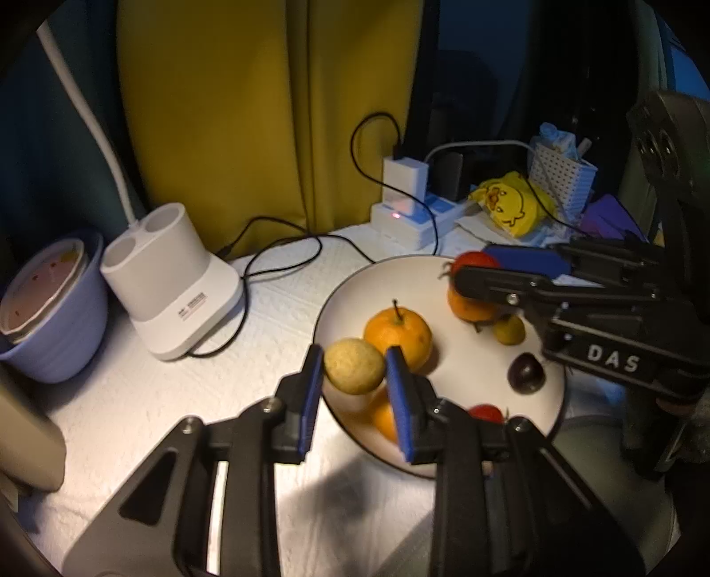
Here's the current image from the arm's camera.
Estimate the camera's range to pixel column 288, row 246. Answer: about 281 mm
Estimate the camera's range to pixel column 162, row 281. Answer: about 177 mm
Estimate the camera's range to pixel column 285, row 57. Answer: about 142 mm
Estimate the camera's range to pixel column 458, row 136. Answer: about 380 mm
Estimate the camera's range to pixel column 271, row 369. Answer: about 173 mm
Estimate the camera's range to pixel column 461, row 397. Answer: about 155 mm
